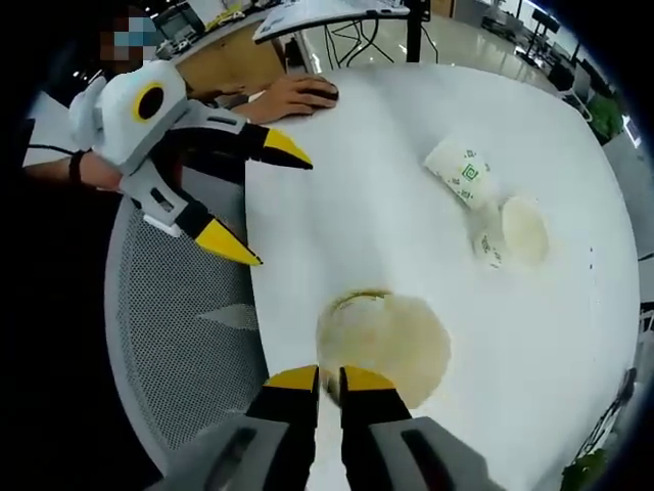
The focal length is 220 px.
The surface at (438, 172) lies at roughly 22.5 centimeters from the camera.
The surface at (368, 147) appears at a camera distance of 26.6 centimeters.
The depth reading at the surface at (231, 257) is 14.2 centimeters.
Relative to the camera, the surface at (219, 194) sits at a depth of 26.4 centimeters.
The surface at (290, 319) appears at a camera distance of 24.8 centimeters.
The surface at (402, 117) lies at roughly 26.7 centimeters from the camera.
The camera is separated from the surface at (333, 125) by 28.2 centimeters.
